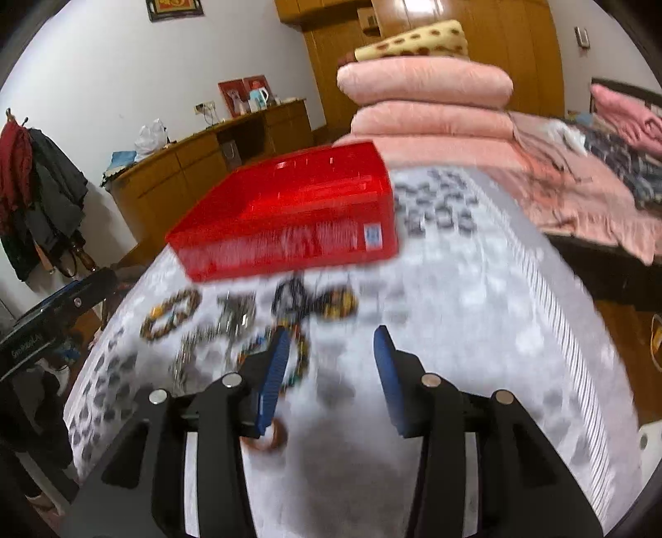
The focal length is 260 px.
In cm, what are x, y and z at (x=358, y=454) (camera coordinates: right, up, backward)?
(1.5, -10.3, -11.6)

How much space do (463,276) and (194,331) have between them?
0.834ft

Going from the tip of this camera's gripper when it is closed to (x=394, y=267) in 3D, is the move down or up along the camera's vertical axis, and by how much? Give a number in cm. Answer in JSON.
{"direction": "up", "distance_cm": 4.0}

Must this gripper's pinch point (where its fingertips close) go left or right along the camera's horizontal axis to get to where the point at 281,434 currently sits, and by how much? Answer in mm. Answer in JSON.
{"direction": "left", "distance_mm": 33}

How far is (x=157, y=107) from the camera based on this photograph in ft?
4.543

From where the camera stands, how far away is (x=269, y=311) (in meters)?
0.220

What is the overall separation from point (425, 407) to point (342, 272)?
179mm

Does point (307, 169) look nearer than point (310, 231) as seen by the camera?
No

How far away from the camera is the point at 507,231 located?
0.754 feet

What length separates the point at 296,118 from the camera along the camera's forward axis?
235.8cm

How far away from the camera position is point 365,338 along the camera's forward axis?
0.178 m

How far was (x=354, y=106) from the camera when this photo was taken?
127.84 inches

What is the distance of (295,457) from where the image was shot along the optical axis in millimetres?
120

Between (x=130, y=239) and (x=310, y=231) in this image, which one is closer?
(x=310, y=231)

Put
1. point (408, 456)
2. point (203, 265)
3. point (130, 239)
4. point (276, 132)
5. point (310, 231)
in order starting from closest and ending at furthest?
point (408, 456)
point (310, 231)
point (203, 265)
point (130, 239)
point (276, 132)

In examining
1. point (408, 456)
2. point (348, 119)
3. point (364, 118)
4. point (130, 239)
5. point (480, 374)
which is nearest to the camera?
point (408, 456)

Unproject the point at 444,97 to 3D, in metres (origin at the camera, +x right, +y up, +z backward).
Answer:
(0.389, 0.600, -0.664)

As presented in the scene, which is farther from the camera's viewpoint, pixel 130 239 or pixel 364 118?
pixel 130 239

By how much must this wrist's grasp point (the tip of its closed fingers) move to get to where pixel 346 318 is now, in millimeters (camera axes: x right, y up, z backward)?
(10, 0, -66)

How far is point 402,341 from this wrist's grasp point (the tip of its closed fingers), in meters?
0.063

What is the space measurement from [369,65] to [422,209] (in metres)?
0.785

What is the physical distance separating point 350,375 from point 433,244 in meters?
0.155

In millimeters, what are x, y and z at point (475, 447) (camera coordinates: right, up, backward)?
(79, -97, -98)

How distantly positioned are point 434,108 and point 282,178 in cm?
67.2

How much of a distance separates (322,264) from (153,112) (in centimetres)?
223.5

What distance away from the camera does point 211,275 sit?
263 millimetres

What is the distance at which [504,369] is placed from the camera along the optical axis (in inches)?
5.08
